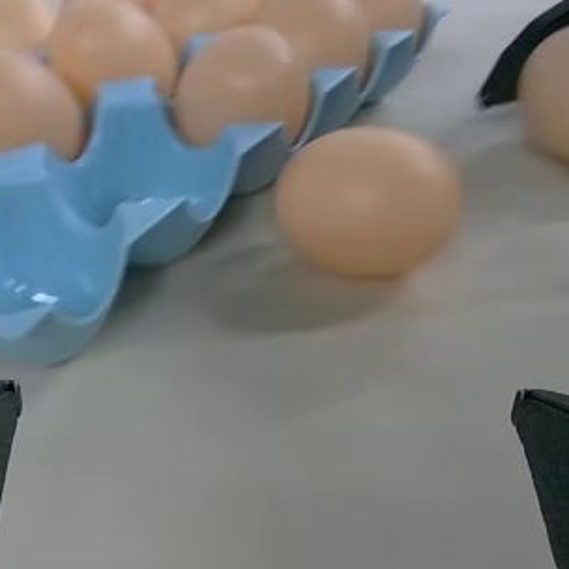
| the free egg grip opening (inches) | 1.9 |
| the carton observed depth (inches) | 7.6 |
